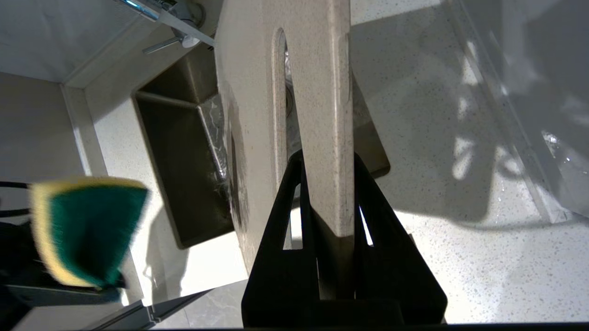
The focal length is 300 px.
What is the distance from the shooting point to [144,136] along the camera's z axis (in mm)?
745

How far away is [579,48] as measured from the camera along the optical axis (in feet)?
1.234

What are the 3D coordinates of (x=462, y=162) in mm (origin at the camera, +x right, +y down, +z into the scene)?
(252, -5, 441)

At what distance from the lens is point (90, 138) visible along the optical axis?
32.01 inches

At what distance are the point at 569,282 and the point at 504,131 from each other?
220mm

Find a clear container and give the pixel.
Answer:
(531, 114)

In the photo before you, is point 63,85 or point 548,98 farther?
point 63,85

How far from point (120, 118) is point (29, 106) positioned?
0.699 feet

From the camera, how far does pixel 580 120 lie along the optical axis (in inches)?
14.92

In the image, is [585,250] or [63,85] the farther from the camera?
[63,85]

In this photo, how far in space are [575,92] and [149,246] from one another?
0.869 m

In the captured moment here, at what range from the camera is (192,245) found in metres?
0.674

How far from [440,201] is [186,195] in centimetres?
61.1

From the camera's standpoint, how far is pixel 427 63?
0.457 metres

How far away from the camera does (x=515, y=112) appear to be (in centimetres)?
40.5

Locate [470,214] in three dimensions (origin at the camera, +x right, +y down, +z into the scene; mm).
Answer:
(263, 73, 440)

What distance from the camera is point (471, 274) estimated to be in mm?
442

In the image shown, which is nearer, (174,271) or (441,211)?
(441,211)
